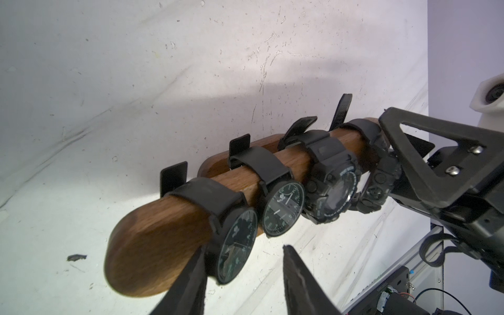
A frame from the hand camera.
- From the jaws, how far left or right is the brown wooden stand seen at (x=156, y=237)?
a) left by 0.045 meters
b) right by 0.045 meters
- a) left by 0.045 meters
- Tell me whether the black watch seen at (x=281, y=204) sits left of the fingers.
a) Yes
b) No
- b) No
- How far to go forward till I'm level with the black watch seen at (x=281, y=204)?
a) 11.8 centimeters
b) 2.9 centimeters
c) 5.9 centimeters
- b) 2.9 centimeters
